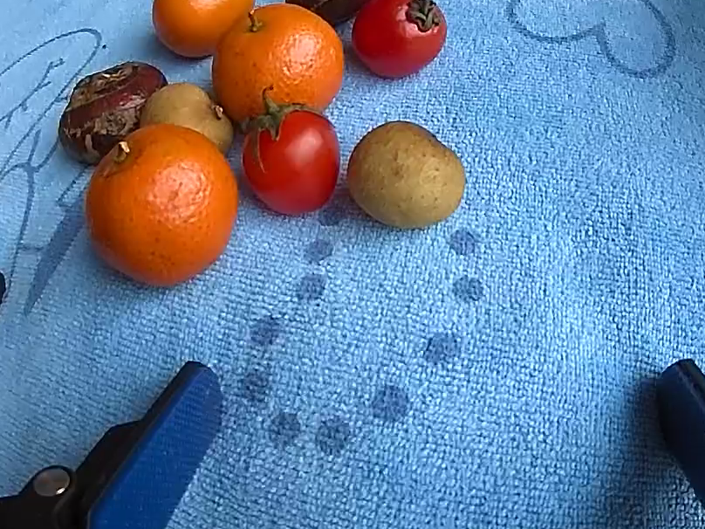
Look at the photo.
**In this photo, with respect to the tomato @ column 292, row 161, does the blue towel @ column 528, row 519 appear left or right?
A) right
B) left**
A

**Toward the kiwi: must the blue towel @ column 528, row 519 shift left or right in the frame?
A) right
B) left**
B

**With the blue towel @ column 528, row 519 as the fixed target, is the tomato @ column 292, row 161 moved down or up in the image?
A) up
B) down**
B

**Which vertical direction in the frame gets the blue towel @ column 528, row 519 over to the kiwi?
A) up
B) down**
A

